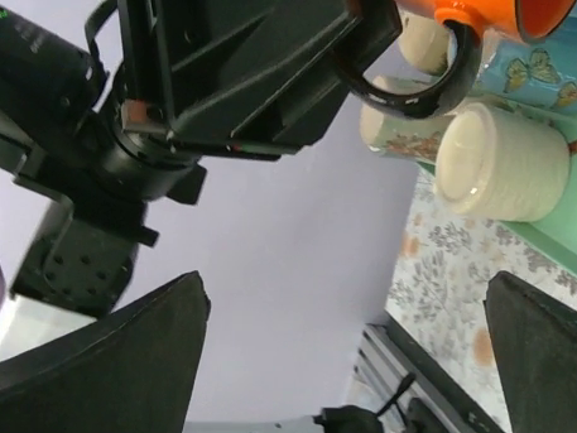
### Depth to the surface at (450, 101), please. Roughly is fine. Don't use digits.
fifteen centimetres

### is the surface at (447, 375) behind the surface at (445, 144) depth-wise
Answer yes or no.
yes

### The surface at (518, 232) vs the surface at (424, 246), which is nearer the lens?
the surface at (518, 232)

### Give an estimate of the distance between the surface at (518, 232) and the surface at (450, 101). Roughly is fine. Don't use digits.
thirty-eight centimetres

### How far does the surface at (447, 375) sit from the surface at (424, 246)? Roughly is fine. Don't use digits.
seventeen centimetres

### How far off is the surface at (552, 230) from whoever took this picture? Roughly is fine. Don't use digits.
forty-six centimetres

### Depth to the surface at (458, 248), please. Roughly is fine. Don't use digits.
sixty-two centimetres

